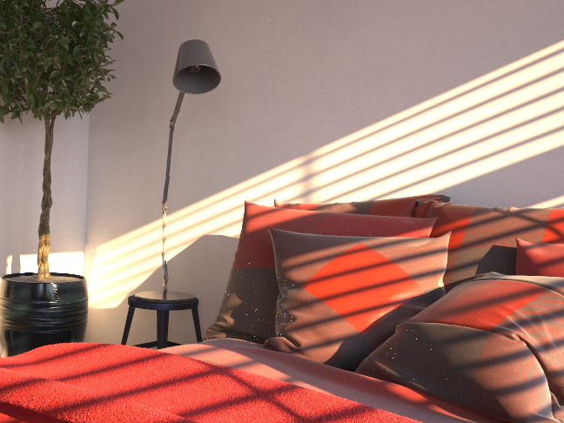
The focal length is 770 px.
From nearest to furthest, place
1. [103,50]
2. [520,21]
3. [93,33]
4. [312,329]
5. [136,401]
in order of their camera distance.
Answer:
[136,401] < [312,329] < [520,21] < [93,33] < [103,50]

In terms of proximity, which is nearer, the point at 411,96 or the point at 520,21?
the point at 520,21

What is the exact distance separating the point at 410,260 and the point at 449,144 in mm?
755

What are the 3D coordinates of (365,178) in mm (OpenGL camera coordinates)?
(351, 139, -3307)

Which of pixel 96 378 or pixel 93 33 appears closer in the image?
pixel 96 378

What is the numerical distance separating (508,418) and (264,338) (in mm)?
1015

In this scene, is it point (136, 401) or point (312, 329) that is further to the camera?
point (312, 329)

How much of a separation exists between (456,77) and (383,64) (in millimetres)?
329

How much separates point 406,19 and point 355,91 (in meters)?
0.36

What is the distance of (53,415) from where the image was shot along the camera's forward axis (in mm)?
1400

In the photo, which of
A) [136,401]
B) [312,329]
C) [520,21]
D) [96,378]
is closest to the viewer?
[136,401]

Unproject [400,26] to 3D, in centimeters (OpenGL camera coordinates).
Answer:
(49, 76, -321)

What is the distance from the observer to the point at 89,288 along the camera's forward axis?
4.34 meters

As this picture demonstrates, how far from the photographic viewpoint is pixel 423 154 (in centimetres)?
315

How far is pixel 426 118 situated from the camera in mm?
3145

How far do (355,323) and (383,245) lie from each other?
35 cm

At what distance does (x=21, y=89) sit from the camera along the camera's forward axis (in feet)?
13.0

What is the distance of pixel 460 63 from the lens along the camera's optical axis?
10.0 feet

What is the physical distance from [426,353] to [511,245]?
0.73 m

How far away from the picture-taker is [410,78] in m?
3.18

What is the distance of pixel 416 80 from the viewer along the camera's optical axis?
3.17 metres

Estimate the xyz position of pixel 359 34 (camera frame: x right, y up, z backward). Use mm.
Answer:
(327, 756, -3321)

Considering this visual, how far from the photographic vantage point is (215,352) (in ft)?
7.30
